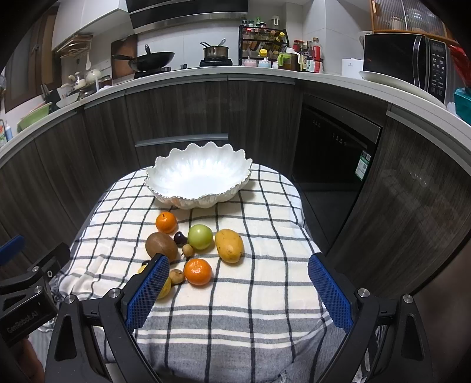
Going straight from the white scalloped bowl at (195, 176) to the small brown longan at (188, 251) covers 283mm.
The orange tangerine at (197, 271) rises 34mm from the tabletop.
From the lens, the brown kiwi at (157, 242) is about 293mm away.
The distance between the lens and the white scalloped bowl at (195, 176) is 543mm.
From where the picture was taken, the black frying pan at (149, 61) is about 775mm away.
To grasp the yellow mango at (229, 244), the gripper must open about 46mm.
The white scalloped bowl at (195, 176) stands 69mm high.
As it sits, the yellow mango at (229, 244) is 33mm tall.
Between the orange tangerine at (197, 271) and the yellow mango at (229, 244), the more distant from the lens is the yellow mango.
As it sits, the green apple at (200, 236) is 42mm tall.
